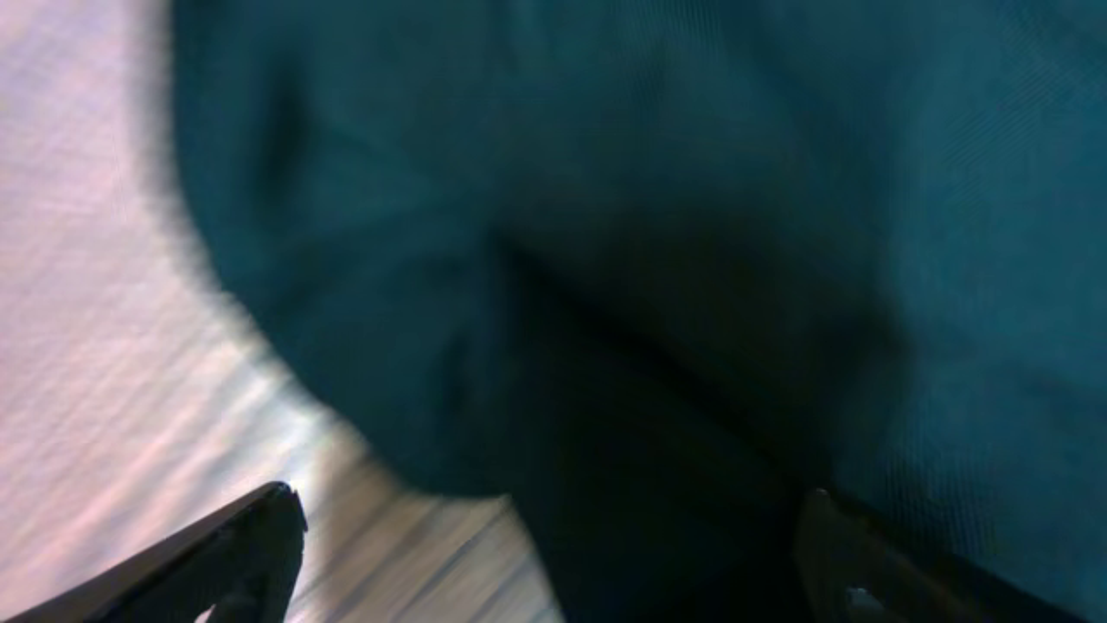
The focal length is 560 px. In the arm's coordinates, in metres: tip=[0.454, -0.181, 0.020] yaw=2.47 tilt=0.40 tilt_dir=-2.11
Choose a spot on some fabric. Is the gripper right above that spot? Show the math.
Fabric: at (663, 250)
Where the gripper would land: (553, 475)
Offset right in the image ~ 0.022 m
Offset up in the image ~ 0.047 m
Image right, in the arm's axes = (cos(yaw), sin(yaw)) = (cos(2.47), sin(2.47)) = (-0.783, 0.622)
Image up, in the arm's axes = (-sin(yaw), cos(yaw)) = (-0.622, -0.783)
Move = offset right * image right + offset up * image up = 0.022 * (-0.783, 0.622) + 0.047 * (-0.622, -0.783) = (-0.046, -0.023) m
Target = tip + move = (0.454, -0.181) + (-0.046, -0.023) = (0.408, -0.204) m
Distance to move = sqrt((-0.046)**2 + (-0.023)**2) = 0.051 m
Lined up (within 0.02 m)? 0.051 >= 0.02, so no
